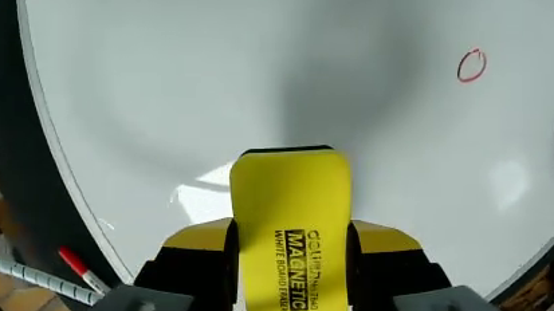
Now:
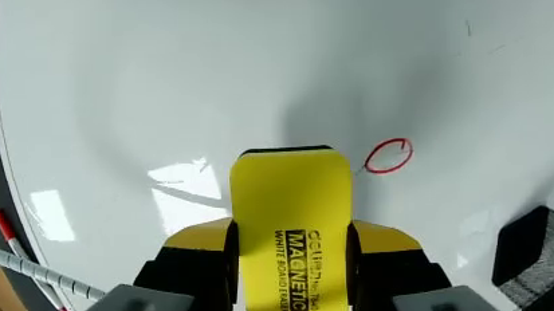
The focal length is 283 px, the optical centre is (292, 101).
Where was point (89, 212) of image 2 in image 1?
[199, 200]
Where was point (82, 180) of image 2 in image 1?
[187, 165]
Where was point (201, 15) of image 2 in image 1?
out of view
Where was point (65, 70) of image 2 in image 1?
[145, 52]
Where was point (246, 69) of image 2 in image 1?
[351, 10]
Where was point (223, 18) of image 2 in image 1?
out of view
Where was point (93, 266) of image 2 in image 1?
hidden
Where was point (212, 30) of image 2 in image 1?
out of view
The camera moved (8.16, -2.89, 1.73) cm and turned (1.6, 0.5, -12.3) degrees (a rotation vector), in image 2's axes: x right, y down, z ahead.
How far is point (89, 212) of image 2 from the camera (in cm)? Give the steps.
Same point in image 1: (199, 200)
Lens distortion: too large to triangulate
Depth by eye ≈ 17.6 cm
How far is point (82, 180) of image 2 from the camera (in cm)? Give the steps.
Same point in image 1: (187, 165)
Lens distortion: too large to triangulate
Depth by eye ≈ 17.5 cm
